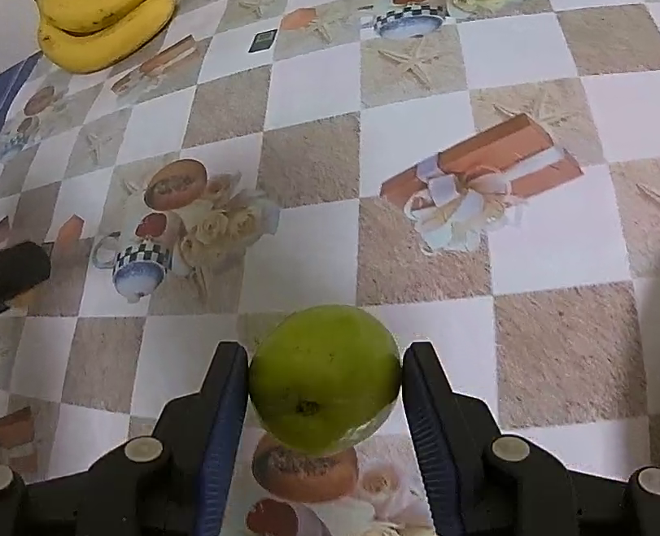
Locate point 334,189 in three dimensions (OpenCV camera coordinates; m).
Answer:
(0.002, -0.043, 0.276)

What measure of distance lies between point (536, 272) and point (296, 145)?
0.532 feet

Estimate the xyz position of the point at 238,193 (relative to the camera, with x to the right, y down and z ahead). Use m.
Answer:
(-0.057, -0.046, 0.302)

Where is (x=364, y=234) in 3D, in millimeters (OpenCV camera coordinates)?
(18, -17, 257)

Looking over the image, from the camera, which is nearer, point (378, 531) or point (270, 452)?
point (378, 531)

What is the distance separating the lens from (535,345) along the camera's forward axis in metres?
0.204

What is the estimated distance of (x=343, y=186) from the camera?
0.899 ft

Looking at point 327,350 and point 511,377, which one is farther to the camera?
point 511,377

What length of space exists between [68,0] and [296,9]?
0.820ft

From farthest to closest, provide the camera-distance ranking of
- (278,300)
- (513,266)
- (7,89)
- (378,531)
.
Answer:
(7,89)
(278,300)
(513,266)
(378,531)

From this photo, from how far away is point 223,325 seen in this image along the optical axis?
0.877ft

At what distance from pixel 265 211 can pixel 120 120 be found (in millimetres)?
190

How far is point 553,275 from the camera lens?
0.212 m

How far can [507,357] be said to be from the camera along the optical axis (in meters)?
0.207

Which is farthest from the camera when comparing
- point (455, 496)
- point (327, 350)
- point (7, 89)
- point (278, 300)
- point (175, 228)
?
point (7, 89)

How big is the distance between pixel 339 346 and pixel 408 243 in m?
0.146

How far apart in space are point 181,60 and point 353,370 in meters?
0.366

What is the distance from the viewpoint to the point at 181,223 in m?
0.309

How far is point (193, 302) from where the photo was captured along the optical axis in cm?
28.2

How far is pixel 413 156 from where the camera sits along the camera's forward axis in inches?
10.39

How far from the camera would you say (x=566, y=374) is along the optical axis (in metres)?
0.194

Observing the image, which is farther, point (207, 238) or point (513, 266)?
point (207, 238)

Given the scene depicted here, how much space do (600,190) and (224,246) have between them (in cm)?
20.9
